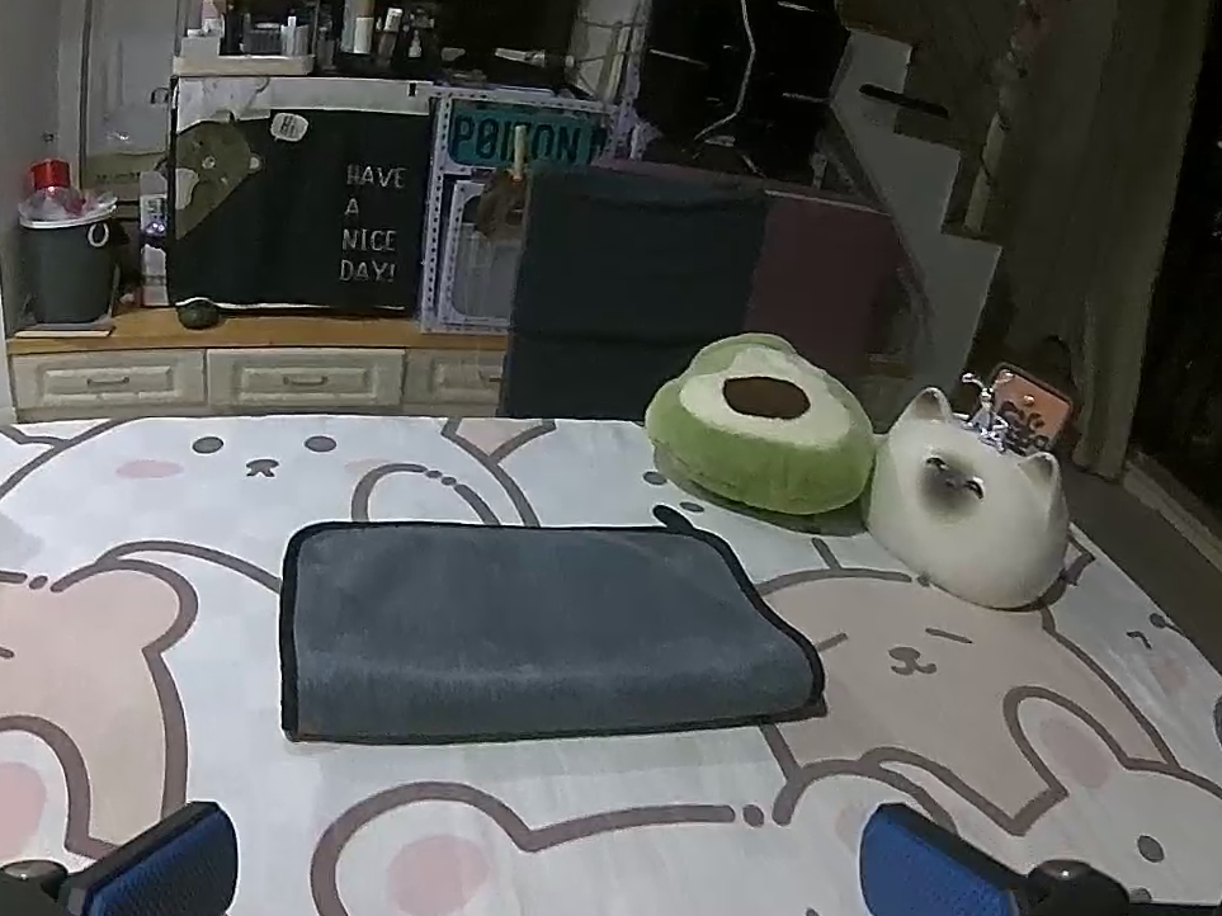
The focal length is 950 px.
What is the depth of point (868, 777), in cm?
49.6
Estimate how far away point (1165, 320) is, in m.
2.599
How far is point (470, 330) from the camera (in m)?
2.246
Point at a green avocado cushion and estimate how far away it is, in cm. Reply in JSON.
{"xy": [762, 428], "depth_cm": 66.4}
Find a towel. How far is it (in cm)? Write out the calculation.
Location: (533, 631)
Opposite edges: (280, 637), (781, 618)
Size in pixels = √((781 - 280)² + (637 - 618)²) = 501 px
Real size ≈ 29.7 cm
Depth = focal length · real size / size in pixels = 950 · 29.7 / 501 = 56.3 cm
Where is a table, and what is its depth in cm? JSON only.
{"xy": [425, 834], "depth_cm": 42.8}
